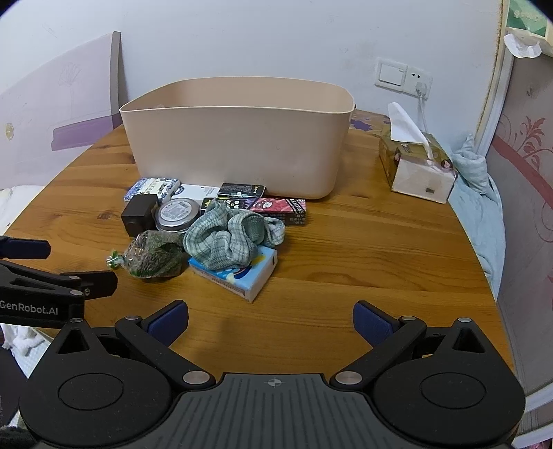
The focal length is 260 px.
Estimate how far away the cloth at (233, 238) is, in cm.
21.0
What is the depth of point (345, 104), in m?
0.319
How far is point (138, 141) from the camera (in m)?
0.275
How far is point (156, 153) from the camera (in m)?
0.285
